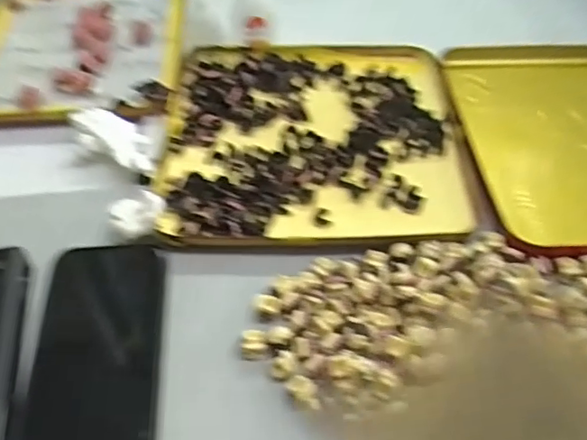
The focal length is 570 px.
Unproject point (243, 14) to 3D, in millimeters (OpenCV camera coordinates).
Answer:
(-48, -195, 546)

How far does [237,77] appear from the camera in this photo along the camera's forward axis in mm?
531

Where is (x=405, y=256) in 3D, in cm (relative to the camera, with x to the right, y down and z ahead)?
(7.8, 2.5, 39.9)

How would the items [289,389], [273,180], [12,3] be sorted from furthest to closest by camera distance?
[12,3], [273,180], [289,389]

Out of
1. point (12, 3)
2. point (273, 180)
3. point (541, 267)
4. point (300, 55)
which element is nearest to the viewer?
point (541, 267)

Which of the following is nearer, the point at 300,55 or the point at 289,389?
the point at 289,389

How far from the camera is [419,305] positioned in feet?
1.173

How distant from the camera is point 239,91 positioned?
519 millimetres

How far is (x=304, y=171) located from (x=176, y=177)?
0.101m

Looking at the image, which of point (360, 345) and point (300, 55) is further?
point (300, 55)

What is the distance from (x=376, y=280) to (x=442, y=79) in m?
0.250

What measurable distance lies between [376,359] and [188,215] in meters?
0.175

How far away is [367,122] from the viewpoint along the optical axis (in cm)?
49.2

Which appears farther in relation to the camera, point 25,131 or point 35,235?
point 25,131

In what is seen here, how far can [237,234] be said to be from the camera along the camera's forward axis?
404 millimetres

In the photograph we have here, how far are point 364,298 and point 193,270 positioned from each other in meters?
0.121

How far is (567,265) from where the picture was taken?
0.395m

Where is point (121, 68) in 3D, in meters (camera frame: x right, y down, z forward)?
(-0.167, -0.146, 0.556)

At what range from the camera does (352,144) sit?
483 millimetres

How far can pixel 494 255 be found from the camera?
1.311 ft

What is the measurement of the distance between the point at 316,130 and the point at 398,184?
0.088 metres

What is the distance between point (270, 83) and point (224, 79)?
0.043 metres

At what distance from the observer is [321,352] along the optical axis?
1.133 ft
